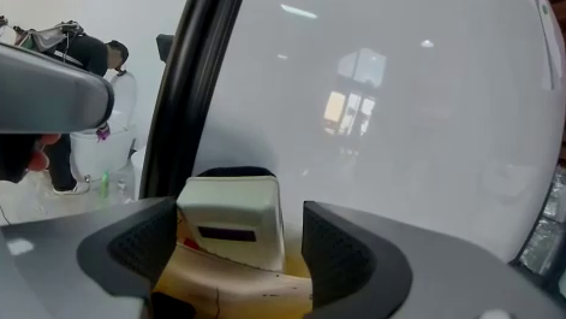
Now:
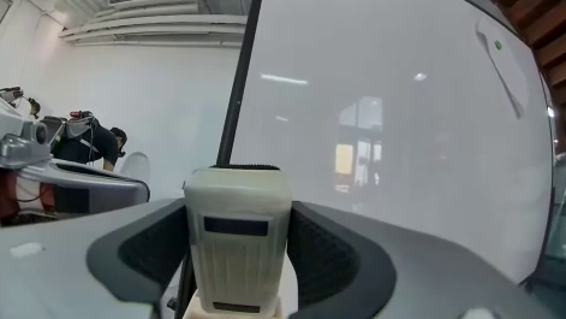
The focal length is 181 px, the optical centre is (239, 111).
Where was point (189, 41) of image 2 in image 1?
out of view
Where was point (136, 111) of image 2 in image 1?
[124, 28]
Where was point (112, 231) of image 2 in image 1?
on the gripper
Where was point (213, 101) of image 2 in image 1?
hidden
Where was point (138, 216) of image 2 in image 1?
on the gripper
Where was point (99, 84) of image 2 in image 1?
[85, 2]
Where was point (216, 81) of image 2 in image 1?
out of view
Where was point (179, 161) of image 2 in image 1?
hidden
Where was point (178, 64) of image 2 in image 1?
out of view
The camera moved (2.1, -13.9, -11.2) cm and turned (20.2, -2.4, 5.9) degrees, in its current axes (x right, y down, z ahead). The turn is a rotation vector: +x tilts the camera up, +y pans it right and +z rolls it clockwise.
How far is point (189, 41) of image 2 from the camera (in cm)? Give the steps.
Same point in image 1: out of view, so can't triangulate
Depth ≈ 232.9 cm
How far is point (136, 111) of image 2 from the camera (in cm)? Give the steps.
Same point in image 1: (124, 28)
Lens distortion: too large to triangulate
Depth ≈ 225.0 cm
